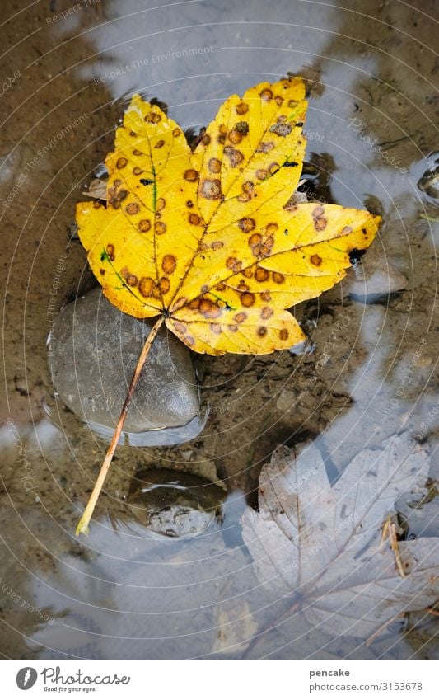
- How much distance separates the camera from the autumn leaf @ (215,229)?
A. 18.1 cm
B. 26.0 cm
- B
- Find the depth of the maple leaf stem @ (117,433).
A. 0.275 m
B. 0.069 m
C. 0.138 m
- A
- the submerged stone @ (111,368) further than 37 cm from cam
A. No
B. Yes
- A
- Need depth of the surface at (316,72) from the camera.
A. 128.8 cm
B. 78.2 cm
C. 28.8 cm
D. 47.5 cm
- C
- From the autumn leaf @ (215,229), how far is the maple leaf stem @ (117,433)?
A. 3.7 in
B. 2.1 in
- A
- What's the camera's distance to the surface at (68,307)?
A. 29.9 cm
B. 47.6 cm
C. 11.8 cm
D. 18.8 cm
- A
